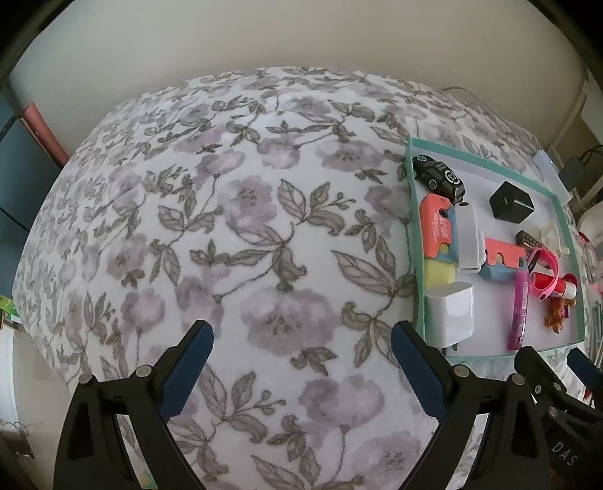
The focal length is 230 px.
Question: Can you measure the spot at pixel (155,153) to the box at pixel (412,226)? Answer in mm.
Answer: My estimate is 386 mm.

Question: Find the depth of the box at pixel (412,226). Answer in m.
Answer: Somewhere near 0.203 m.

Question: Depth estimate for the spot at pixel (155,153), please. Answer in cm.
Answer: 29.8 cm from the camera.

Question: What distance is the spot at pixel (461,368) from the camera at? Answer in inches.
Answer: It's about 2.5 in away.

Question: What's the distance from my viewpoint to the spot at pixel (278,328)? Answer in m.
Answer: The spot at pixel (278,328) sits about 0.186 m away.

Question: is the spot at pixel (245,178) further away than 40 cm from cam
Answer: nope

